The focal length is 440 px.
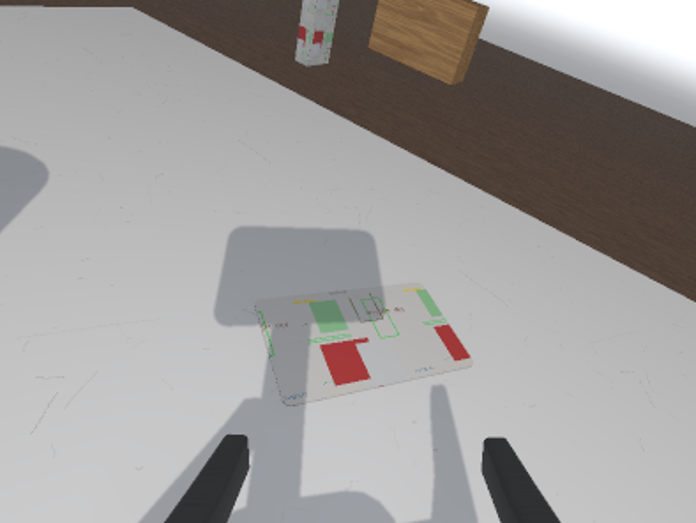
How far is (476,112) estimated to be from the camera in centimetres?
248.2

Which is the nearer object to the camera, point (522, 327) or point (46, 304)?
point (46, 304)

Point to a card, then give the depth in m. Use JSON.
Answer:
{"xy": [355, 340], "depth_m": 0.189}

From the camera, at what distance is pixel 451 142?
6.722 ft

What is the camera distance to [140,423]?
0.474 feet

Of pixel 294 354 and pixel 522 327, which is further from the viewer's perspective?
pixel 522 327

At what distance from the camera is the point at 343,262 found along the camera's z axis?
0.751 ft

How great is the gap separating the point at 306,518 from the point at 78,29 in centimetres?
43.3

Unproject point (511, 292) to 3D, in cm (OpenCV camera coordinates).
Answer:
(9.0, 1.7, 23.9)

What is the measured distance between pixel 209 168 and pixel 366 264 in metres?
0.11

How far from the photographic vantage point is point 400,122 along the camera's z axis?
6.855ft

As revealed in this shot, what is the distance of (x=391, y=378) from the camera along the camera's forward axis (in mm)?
177

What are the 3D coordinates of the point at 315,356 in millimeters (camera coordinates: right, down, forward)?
(-13, 38, 178)

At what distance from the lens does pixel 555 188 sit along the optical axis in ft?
6.28

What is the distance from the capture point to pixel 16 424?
137 millimetres

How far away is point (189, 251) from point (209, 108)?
0.536ft

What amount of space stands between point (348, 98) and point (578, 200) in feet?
3.82
